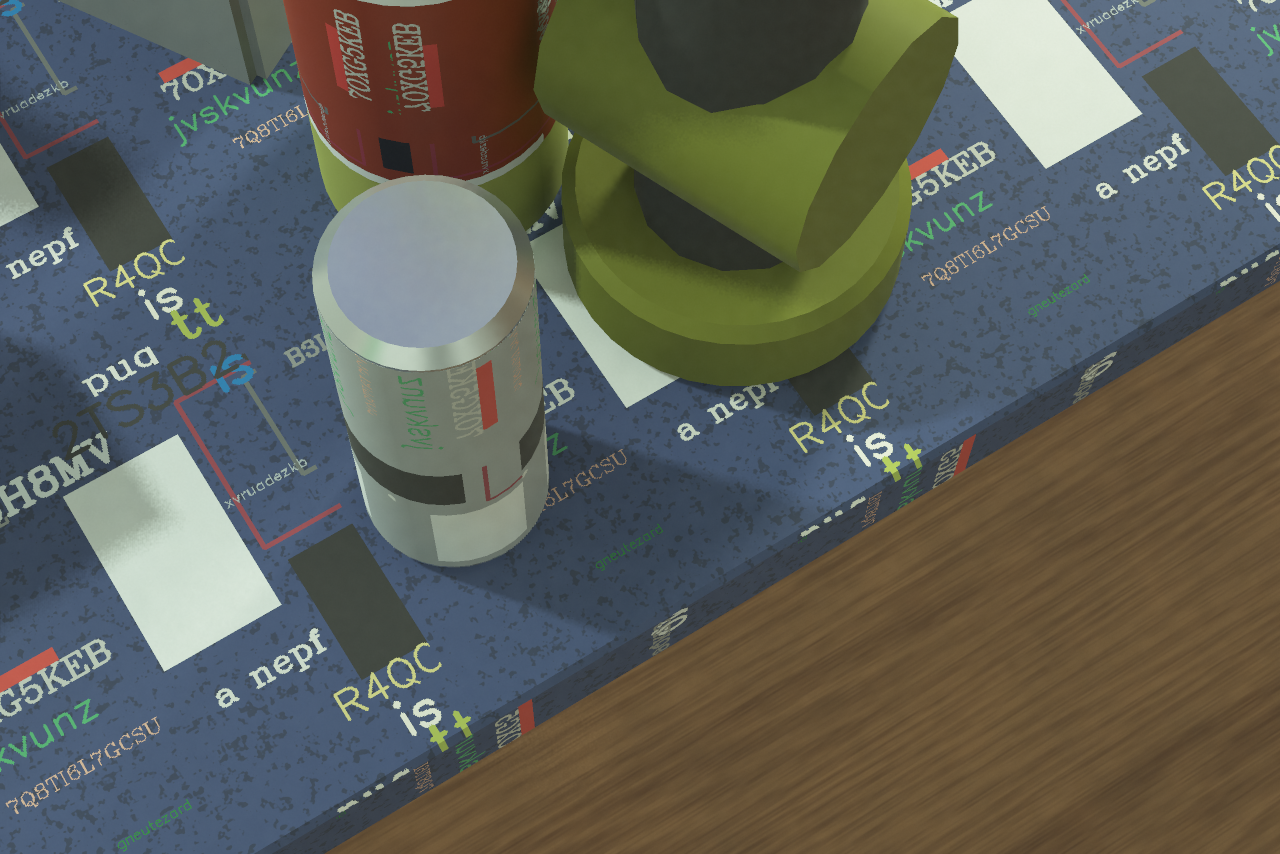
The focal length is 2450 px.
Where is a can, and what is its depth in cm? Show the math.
Position in the image: (437, 365)
Opposite edges: (338, 395), (539, 346)
Apparent size = √((539 − 338)² + (395 − 346)²) = 207 px
True size ≈ 5.2 cm
Depth = focal length × true size ÷ apparent size = 2450 × 5.2 ÷ 207 = 61.5 cm
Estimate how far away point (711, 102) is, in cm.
61.2
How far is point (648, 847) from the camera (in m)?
1.62
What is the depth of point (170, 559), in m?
0.69
